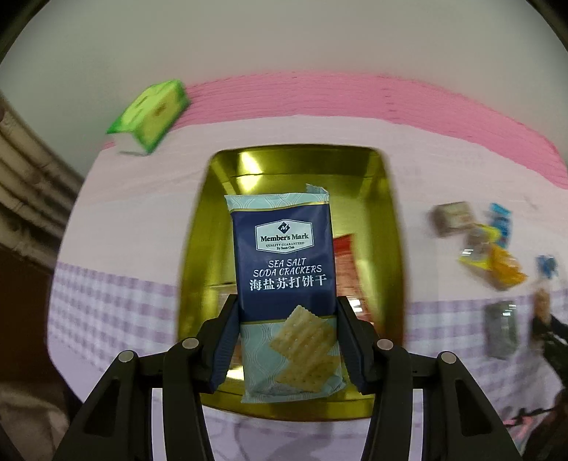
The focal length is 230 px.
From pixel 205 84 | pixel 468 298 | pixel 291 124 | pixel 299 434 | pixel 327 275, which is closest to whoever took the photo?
pixel 327 275

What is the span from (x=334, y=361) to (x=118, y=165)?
1.420ft

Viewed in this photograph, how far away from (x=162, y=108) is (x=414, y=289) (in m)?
0.43

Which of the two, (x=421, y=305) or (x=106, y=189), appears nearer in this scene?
(x=421, y=305)

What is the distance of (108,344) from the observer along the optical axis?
0.634 ft

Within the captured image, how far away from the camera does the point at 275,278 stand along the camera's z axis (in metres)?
0.11

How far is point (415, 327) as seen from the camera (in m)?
0.17

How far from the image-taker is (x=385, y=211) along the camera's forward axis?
0.661ft

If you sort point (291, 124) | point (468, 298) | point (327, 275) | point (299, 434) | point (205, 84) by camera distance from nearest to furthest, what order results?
1. point (327, 275)
2. point (299, 434)
3. point (468, 298)
4. point (291, 124)
5. point (205, 84)

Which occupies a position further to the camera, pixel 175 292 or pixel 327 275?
pixel 175 292

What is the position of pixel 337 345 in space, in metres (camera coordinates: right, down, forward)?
(0.028, 0.059, 0.104)

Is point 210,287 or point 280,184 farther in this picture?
point 280,184

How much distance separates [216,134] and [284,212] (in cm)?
24.8

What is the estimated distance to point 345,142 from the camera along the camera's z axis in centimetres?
26.8

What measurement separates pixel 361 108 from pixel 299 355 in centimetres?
33.3

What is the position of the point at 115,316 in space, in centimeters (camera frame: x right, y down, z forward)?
(-20.9, 10.2, 20.6)

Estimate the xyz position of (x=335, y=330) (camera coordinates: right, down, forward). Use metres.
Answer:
(0.026, 0.051, 0.105)

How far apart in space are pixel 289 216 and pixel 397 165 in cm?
20.2

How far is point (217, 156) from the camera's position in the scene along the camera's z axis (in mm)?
219

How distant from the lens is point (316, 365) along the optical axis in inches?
4.00

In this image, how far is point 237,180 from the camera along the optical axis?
258 mm

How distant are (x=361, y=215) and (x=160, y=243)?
228 millimetres

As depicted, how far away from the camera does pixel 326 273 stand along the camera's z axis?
4.39 inches
